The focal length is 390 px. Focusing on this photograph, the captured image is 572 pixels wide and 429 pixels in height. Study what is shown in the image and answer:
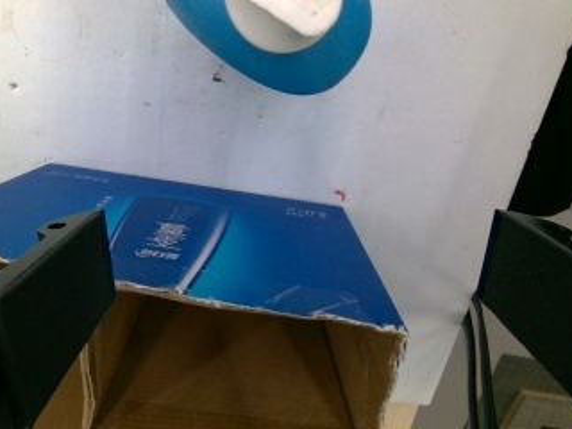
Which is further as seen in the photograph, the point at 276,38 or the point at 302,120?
the point at 302,120

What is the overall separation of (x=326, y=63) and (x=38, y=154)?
0.889 ft

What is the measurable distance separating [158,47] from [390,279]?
0.276 metres

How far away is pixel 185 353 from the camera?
267 millimetres

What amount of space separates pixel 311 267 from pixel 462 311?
235mm

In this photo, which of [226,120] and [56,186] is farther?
[226,120]

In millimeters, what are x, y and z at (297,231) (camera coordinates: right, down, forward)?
(7, 11, 261)

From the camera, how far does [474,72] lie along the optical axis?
302 millimetres

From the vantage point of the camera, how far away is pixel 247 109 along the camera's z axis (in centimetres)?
30.0

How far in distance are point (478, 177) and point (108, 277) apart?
12.48 inches

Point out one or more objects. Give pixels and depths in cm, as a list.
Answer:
- bottle (276, 42): 11.0 cm
- box (240, 249): 21.9 cm

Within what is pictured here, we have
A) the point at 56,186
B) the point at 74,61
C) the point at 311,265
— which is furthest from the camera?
the point at 74,61

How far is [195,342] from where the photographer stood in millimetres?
279

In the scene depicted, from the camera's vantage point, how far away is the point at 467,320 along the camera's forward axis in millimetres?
385

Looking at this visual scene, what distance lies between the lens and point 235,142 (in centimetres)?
30.8

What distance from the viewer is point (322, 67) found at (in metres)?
0.136

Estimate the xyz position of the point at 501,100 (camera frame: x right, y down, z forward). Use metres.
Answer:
(0.167, -0.088, 0.311)

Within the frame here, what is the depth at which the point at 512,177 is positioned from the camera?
335 millimetres
